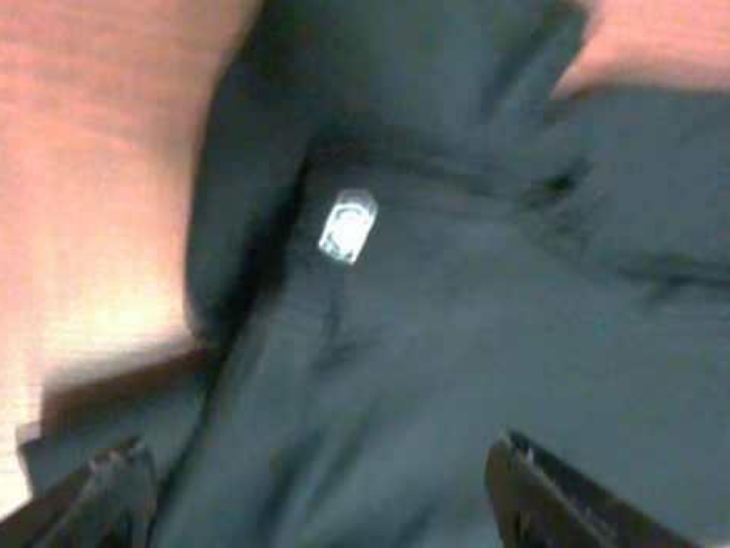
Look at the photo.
gripper advance to level with the little white logo seen at (347,226):
0.16 m
left or right the little white logo seen at (347,226):
right
